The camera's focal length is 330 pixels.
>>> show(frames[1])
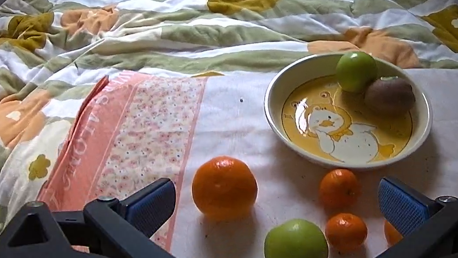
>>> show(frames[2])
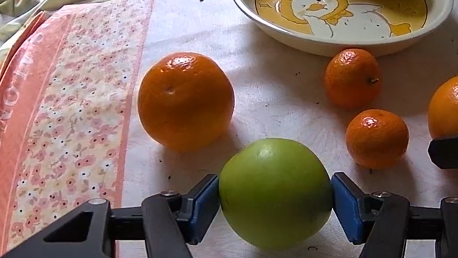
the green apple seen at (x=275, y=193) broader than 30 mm yes
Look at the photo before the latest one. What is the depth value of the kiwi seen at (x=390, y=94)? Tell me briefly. 373 mm.
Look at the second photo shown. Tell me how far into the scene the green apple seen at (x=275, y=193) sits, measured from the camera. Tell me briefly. 124 mm, roughly.
